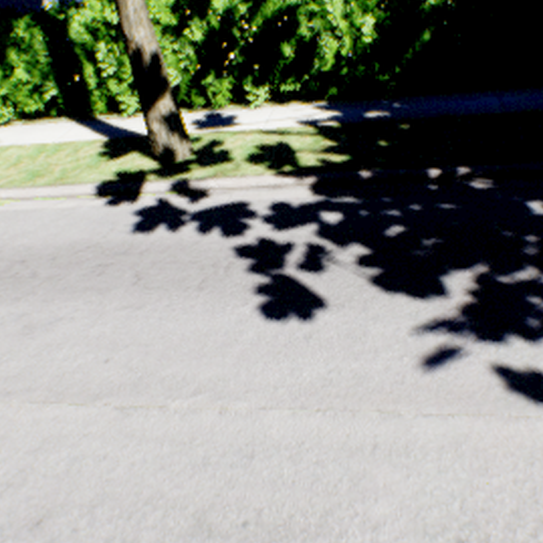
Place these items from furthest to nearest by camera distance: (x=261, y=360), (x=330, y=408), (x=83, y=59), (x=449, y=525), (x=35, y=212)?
(x=83, y=59) → (x=35, y=212) → (x=261, y=360) → (x=330, y=408) → (x=449, y=525)

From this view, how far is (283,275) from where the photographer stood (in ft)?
23.9

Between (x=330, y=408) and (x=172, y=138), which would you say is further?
(x=172, y=138)

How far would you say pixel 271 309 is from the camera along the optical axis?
22.2 ft

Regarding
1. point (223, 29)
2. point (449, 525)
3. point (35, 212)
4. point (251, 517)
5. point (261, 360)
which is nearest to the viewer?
point (449, 525)

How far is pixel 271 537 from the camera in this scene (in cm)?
453

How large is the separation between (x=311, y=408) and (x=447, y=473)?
1.25 m

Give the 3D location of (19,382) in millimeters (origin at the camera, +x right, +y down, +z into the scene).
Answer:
(-2432, 1066, 6401)

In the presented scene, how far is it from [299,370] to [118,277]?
293 centimetres

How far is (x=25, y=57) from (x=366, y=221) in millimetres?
8264

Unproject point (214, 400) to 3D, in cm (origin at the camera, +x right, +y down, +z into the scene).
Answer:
(-49, 113, 576)

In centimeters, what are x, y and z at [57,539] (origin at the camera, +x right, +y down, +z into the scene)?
(-153, 193, 481)

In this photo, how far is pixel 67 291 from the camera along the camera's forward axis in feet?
25.2

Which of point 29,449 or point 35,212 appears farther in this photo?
point 35,212

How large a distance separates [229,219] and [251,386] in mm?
3344

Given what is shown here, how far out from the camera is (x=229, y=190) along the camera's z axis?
31.0 ft

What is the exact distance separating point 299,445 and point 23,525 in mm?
2145

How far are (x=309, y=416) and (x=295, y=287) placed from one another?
1.93 m

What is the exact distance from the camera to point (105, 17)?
11.8m

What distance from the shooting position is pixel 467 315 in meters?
6.20

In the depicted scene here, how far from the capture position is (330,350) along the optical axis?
6.09 meters

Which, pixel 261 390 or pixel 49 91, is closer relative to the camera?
pixel 261 390

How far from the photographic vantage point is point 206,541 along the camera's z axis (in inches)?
181
